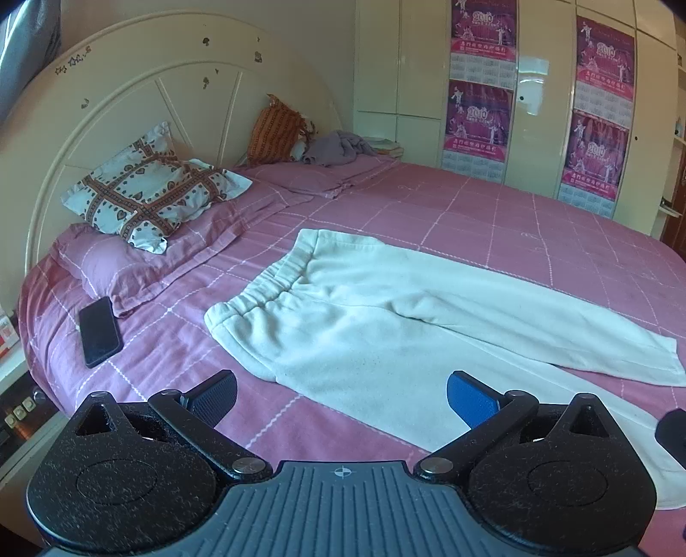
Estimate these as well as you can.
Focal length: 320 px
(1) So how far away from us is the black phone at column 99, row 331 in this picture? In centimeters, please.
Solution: The black phone at column 99, row 331 sits about 45.3 centimeters away.
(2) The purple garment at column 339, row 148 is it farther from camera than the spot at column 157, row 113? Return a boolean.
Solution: True
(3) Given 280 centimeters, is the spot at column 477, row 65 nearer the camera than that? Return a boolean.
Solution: True
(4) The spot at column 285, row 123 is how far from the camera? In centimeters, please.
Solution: Roughly 116.5 centimeters.
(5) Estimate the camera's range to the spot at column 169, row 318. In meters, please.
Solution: It's about 0.490 meters away.
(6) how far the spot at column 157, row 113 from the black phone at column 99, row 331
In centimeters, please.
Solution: 72.8 centimeters
